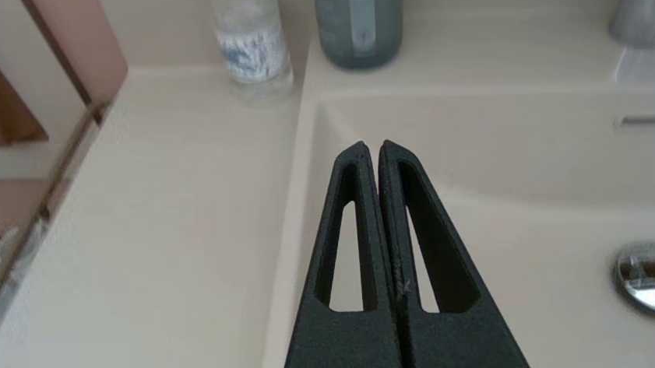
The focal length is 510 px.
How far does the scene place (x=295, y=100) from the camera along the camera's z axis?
0.543m

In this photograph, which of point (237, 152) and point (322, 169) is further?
point (237, 152)

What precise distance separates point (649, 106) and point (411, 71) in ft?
0.685

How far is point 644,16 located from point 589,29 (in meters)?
0.050

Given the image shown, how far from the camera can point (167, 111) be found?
21.75 inches

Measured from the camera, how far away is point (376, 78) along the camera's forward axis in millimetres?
466

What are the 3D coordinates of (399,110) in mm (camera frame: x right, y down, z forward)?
(66, -68, 464)

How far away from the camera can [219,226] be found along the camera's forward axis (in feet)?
1.455

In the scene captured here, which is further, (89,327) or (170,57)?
(170,57)

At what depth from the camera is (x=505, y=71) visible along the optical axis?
45.2 centimetres

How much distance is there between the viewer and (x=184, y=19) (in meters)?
0.552

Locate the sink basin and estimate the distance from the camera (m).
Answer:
[531, 237], 0.480 m

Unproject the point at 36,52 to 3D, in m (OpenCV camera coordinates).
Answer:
(-0.368, -0.166, 0.631)

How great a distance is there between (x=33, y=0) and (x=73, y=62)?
3.53 inches

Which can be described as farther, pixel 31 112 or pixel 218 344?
pixel 31 112

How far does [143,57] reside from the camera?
1.975 ft

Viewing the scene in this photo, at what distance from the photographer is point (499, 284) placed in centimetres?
44.8

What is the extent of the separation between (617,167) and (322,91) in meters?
0.286
